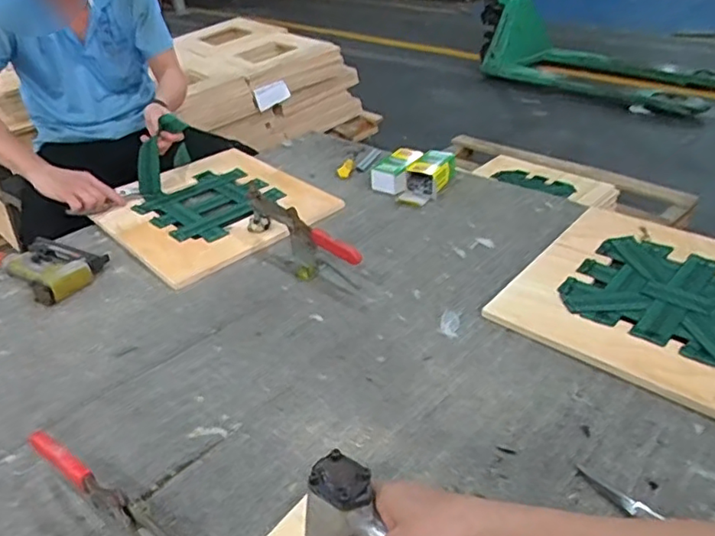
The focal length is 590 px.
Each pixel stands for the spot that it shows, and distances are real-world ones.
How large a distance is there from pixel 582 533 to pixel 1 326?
89.8 cm

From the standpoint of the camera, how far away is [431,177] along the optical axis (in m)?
1.246

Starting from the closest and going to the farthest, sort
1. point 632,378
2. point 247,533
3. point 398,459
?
1. point 247,533
2. point 398,459
3. point 632,378

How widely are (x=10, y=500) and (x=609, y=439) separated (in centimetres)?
68.6

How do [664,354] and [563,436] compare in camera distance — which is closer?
[563,436]

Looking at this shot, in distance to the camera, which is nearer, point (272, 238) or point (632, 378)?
point (632, 378)

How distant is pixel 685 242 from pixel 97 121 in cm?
137.6

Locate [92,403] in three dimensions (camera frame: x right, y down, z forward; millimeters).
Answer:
(-353, 181, 779)

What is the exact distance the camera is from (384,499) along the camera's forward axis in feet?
1.560

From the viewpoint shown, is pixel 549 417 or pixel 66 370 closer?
pixel 549 417

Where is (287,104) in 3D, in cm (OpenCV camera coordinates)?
(-30.9, -72.3, 260.4)

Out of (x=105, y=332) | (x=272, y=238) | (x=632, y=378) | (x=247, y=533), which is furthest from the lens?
(x=272, y=238)

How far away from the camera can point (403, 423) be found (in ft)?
2.372

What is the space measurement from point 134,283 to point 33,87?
2.469ft

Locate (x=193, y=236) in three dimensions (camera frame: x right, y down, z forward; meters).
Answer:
(-0.315, -0.060, 1.122)

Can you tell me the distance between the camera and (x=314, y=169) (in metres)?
1.380

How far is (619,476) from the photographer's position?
64.8 cm

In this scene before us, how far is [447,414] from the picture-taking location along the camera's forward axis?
73.2cm

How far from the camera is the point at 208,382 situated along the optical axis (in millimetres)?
803

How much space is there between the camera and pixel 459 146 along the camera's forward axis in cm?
258.9

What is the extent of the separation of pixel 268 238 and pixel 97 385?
41.9 centimetres

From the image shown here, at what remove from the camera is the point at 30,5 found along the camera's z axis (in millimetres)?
1304

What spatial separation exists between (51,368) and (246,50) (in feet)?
6.623
